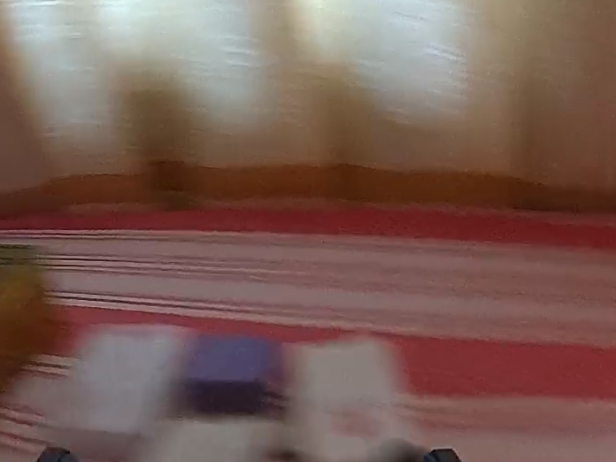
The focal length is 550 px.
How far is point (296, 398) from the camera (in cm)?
21.0
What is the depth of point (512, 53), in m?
0.336
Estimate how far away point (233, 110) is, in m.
0.404
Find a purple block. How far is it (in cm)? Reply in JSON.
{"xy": [232, 374], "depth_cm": 23.6}
